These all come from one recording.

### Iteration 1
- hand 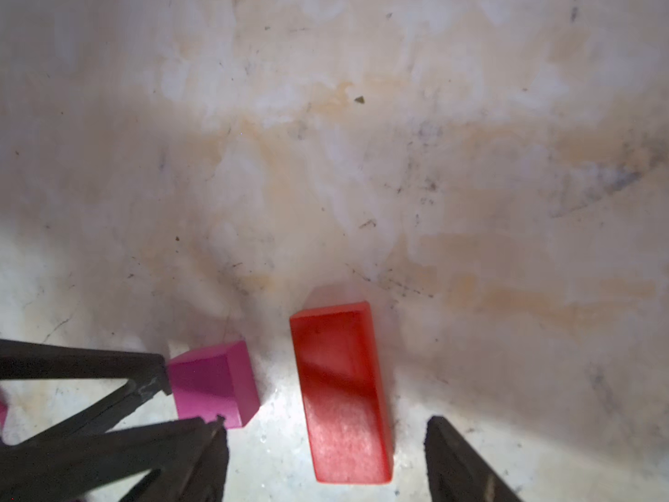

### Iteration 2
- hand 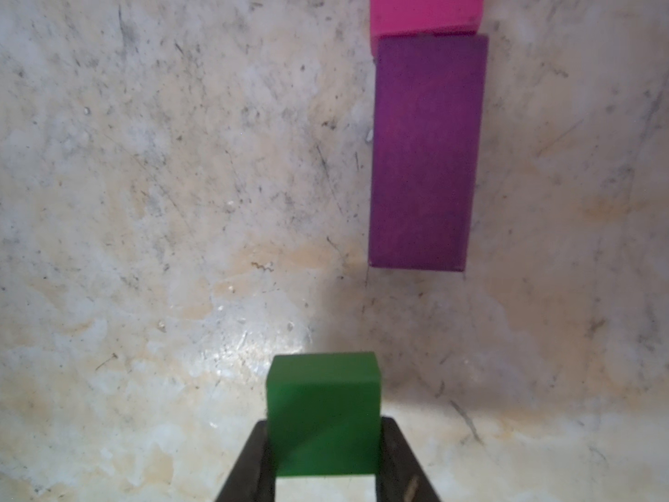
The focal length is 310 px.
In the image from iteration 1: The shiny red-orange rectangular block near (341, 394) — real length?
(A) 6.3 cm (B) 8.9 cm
(A) 6.3 cm
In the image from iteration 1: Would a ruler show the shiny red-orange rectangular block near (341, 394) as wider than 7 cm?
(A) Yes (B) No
(B) No
